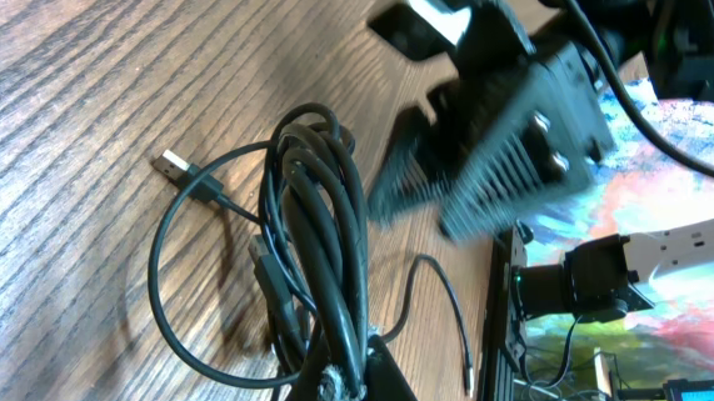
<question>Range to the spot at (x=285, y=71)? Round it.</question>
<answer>~0.27 meters</answer>
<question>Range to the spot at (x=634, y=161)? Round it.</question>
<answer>~0.96 meters</answer>
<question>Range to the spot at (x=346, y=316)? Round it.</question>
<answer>~0.08 meters</answer>
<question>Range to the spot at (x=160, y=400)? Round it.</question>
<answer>~0.17 meters</answer>
